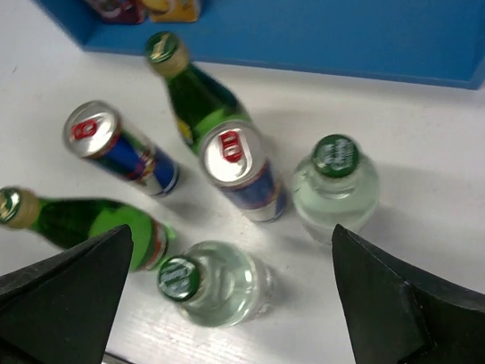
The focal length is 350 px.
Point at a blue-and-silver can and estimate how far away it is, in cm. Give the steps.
Location: (97, 134)
Endpoints: (110, 172), (133, 129)
Size in pixels = sqrt((133 - 110)^2 + (172 - 129)^2) = 49 px
Physical size ≈ 4.4 cm
Distance = focal length * physical size / size in pixels = 350 * 4.4 / 49 = 31.4 cm
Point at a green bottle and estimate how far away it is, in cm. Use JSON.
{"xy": [66, 221], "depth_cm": 26.3}
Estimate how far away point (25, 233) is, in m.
0.444
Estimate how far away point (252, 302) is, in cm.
25.7
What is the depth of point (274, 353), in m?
0.334
